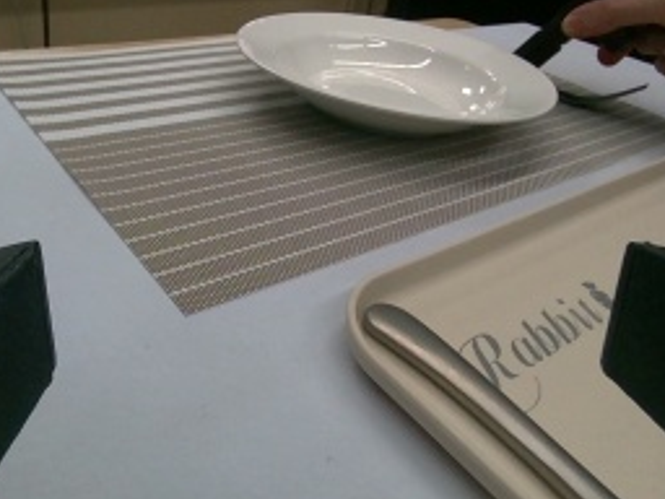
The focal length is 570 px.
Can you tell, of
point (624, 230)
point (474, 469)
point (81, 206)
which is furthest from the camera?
point (624, 230)

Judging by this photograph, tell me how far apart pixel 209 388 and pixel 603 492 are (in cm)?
11.6

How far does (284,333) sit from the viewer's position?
0.660 ft

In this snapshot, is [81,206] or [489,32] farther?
[489,32]

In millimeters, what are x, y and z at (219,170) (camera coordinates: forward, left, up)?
(290, 59, 41)

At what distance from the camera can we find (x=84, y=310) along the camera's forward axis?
0.190 metres

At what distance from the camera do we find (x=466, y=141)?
0.380 m

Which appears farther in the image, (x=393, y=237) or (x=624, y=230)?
(x=624, y=230)

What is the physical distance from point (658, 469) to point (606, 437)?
0.016 meters

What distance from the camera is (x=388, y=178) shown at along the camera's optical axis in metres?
0.317

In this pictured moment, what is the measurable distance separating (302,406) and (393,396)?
28mm

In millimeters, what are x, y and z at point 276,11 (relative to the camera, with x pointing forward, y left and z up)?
(1827, 185, 773)

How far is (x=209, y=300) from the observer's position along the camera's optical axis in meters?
0.207

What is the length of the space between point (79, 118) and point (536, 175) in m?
0.273

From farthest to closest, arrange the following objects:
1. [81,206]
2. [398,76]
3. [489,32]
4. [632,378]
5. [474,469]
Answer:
[489,32] > [398,76] > [81,206] > [474,469] > [632,378]

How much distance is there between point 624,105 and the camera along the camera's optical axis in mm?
508

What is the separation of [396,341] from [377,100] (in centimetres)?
24.1

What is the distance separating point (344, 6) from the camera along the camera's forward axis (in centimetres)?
200.9

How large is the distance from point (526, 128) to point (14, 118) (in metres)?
0.337

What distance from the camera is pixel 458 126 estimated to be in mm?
318

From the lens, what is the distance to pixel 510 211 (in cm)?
31.0

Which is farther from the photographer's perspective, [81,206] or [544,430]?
[81,206]

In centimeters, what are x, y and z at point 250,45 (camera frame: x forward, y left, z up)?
(36.4, 5.4, 13.3)
